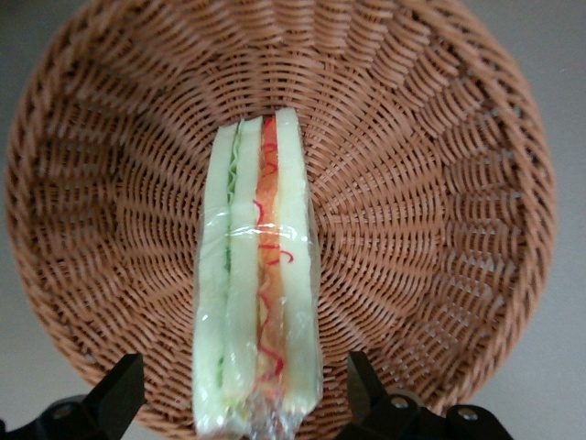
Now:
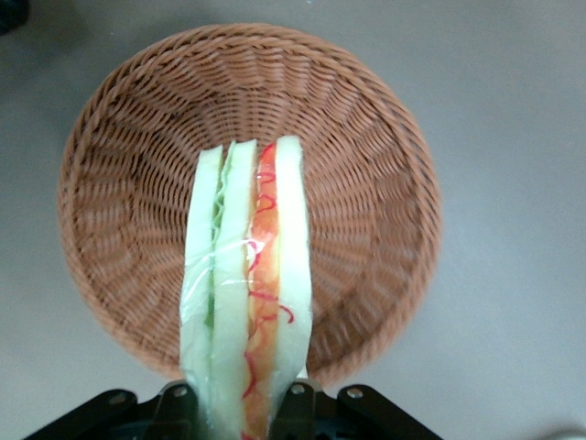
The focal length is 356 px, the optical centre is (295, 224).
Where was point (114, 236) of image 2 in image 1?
[94, 257]
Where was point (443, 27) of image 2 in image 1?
out of view
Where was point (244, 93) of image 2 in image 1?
[256, 54]
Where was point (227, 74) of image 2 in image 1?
[232, 25]
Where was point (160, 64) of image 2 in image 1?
[132, 10]
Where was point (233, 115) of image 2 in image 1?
[243, 86]
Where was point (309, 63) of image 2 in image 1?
out of view
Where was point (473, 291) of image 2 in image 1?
[574, 309]
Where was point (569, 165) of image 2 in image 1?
out of view
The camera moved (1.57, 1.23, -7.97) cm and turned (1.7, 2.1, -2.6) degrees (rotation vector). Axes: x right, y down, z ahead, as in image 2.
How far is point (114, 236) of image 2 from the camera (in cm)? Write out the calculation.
Same point in image 1: (94, 257)
Lens distortion: small
Corrected for the turn = (94, 257) rotated by (-1.7, -2.1, 2.6) degrees = (74, 259)
Disparity in x = 74 - 114 = -40 px
Pixels from centre = 74 - 295 = -221 px
Depth = (focal length * move right - pixels from centre * move ahead) / disparity = (356 * 1.57 - (-221) * (-7.97)) / (-40) = (558.92 - 1761.37) / (-40) = -1202.45 / (-40) = 30.1 cm
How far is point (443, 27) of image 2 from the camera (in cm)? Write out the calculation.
Same point in image 1: out of view, so can't triangulate
Depth by eye ~ 28.0 cm
